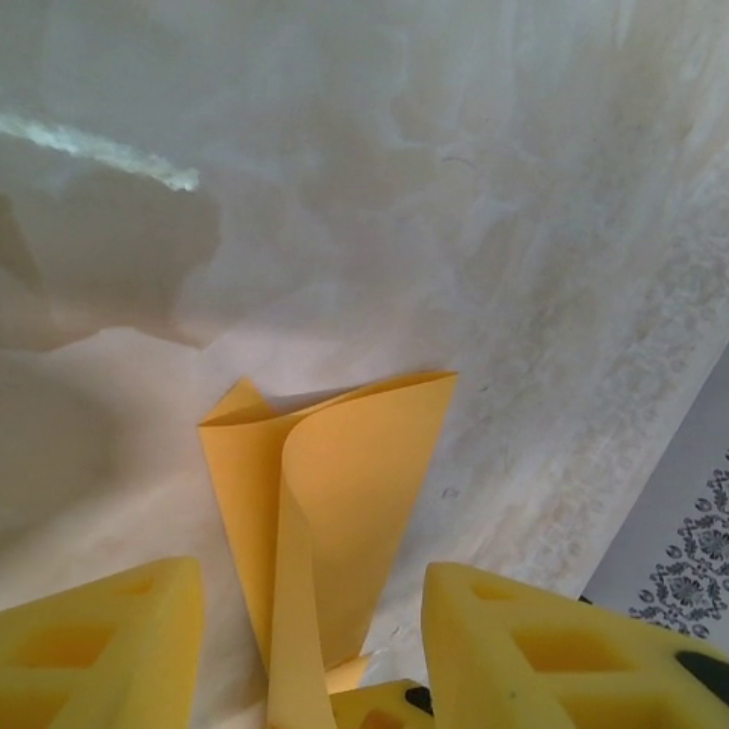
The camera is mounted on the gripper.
Projected onto the approach axis, the distance from the fingertips to the orange-yellow paper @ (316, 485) comes to forty-nine millimetres.
